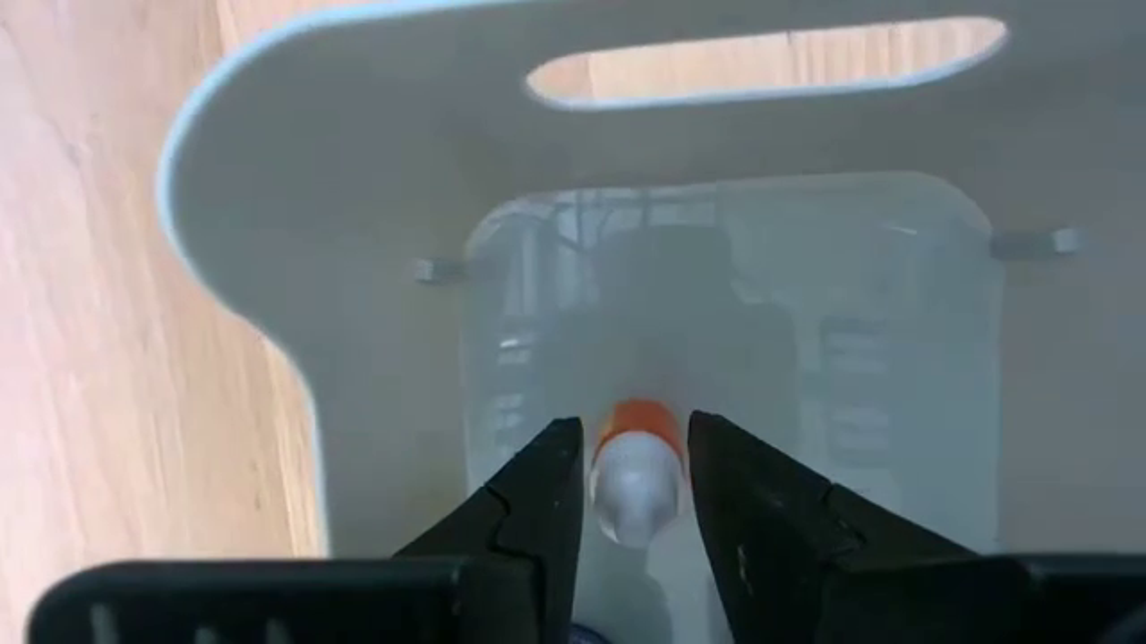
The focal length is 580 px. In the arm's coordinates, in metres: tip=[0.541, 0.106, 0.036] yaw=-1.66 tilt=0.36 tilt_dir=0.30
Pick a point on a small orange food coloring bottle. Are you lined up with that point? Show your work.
Small orange food coloring bottle: pixel (638, 469)
Where the gripper would land: (631, 430)
Offset right in the picture ≈ 0.002 m
Offset up in the picture ≈ -0.004 m
Picture right, in the arm's axes = (cos(yaw), sin(yaw)) = (cos(-1.66), sin(-1.66)) = (-0.089, -0.996)
Picture up, in the arm's axes = (-sin(yaw), cos(yaw)) = (0.996, -0.089)
Move = offset right × picture right + offset up × picture up = 0.002 × (-0.089, -0.996) + (-0.004) × (0.996, -0.089) = (-0.004, -0.002) m
Target = tip + move = (0.541, 0.106) + (-0.004, -0.002) = (0.537, 0.104) m
Length of the move = √((-0.004)² + (-0.002)²) = 0.004 m
Lined up (within 0.02 m)? 0.004 < 0.02, so yes
